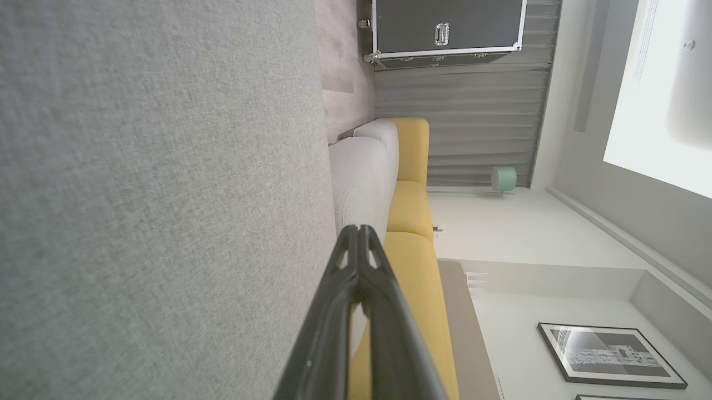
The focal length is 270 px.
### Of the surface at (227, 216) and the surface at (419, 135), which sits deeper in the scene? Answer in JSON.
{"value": "surface at (419, 135)"}

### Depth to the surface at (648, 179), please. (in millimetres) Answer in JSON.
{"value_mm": 2072}

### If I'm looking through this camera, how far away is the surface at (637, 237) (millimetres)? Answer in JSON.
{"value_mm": 2150}

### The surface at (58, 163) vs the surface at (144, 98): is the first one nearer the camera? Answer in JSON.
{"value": true}

